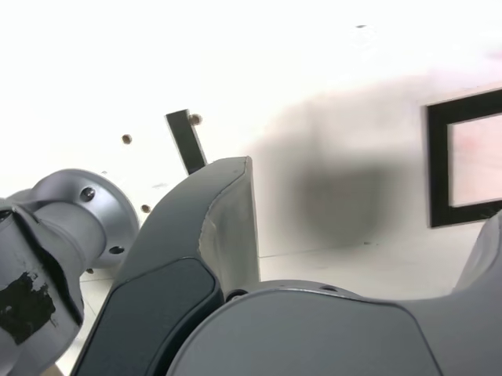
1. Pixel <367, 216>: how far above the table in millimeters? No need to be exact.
about 0 mm
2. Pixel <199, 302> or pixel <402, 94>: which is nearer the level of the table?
pixel <402, 94>
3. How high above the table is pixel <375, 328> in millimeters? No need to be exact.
about 196 mm
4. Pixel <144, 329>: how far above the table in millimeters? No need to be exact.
about 196 mm
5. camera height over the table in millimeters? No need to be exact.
about 236 mm
